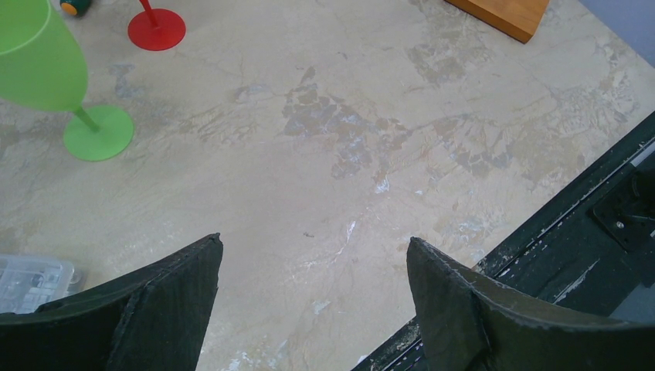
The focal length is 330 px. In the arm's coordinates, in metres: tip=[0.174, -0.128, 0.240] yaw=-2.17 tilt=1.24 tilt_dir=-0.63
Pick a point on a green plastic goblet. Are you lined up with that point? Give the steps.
Green plastic goblet: at (44, 79)
Where the gripper would land if lowered straight down: (298, 292)
Offset right in the image ≈ -0.214 m
Offset up in the image ≈ 0.145 m
Image right, in the arm's axes = (cos(yaw), sin(yaw)) = (cos(-2.17), sin(-2.17)) = (-0.564, -0.826)
Image up, in the arm's axes = (-sin(yaw), cos(yaw)) = (0.826, -0.564)
Move = offset right · image right + offset up · image up = -0.214 · (-0.564, -0.826) + 0.145 · (0.826, -0.564) = (0.240, 0.095) m
New position = tip + move = (0.174, -0.128) + (0.240, 0.095) = (0.414, -0.033) m
Length of the move = √(0.240² + 0.095²) = 0.258 m
Lined up (within 0.02 m)? 0.258 ≥ 0.02, so no
